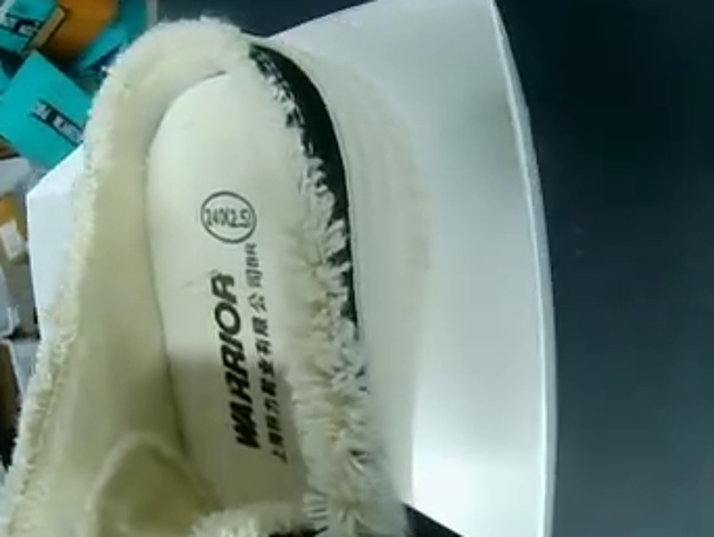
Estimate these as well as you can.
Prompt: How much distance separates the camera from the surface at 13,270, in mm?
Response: Looking through the camera, the surface at 13,270 is about 1233 millimetres away.

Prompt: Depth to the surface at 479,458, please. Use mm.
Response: The distance between the lens and the surface at 479,458 is 263 millimetres.

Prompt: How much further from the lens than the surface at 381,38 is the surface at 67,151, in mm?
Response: Behind the surface at 381,38, at a greater camera distance, sits the surface at 67,151, by 1097 millimetres.

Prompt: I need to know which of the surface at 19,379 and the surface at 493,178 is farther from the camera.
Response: Looking at the surface at 19,379 and the surface at 493,178, the one further back is the surface at 19,379.

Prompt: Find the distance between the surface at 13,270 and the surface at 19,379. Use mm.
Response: The distance of the surface at 13,270 from the surface at 19,379 is about 533 millimetres.

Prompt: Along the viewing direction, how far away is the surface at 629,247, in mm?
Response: The surface at 629,247 is at a depth of 218 millimetres.

